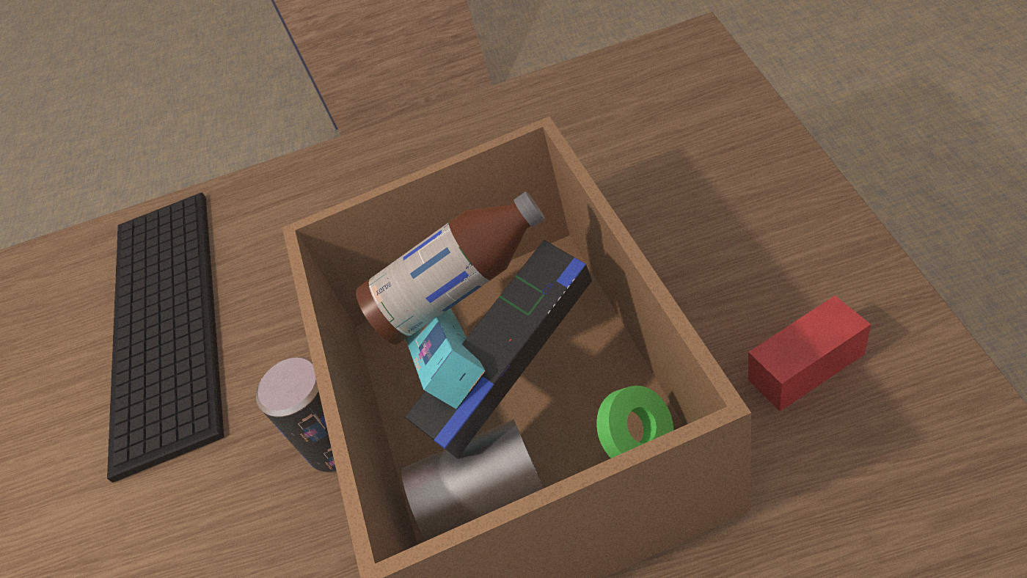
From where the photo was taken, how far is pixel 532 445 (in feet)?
2.556

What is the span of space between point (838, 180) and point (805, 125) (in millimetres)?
1094

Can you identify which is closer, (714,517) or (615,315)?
(714,517)

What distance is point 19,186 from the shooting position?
2533mm

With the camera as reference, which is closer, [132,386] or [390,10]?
[132,386]

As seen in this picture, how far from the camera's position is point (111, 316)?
1.042 m

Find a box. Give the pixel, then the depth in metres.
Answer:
(444, 359), 0.647 metres

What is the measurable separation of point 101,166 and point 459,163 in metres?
2.108

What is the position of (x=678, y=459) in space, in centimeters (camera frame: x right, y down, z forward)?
(12.0, 12.5, 57.8)

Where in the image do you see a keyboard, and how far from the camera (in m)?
(163, 340), 0.967 m

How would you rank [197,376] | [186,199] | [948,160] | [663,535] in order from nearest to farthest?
[663,535], [197,376], [186,199], [948,160]

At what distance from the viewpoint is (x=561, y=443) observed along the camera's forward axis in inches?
30.46

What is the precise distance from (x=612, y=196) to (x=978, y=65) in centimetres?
143.9

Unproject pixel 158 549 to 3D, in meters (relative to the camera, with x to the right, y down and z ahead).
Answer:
(-0.360, 0.265, 0.803)

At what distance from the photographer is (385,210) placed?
82.8cm

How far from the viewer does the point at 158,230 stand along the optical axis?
1111 mm

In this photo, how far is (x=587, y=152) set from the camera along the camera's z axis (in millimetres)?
1038

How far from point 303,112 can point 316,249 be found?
5.710ft

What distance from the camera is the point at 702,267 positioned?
87.6 cm
